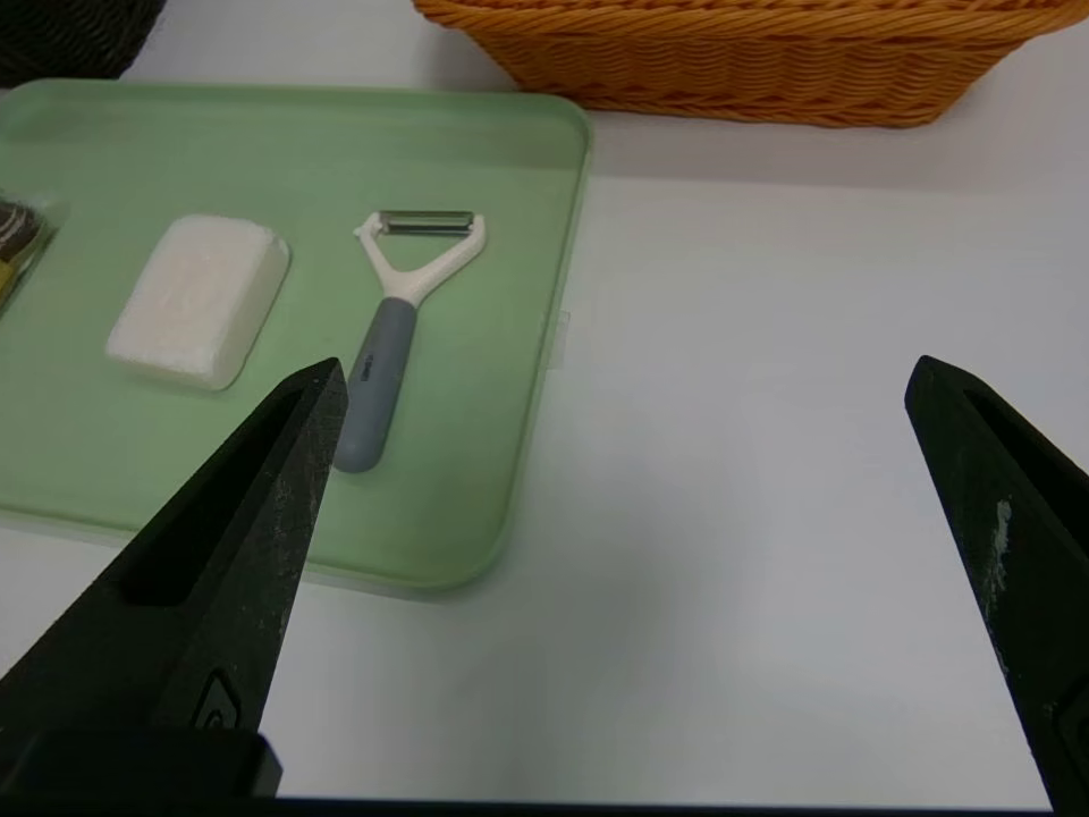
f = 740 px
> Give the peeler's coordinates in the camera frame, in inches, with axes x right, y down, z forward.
-3.2, -0.7, 12.6
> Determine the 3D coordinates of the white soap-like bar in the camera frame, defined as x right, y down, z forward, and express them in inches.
-6.5, -2.4, 13.6
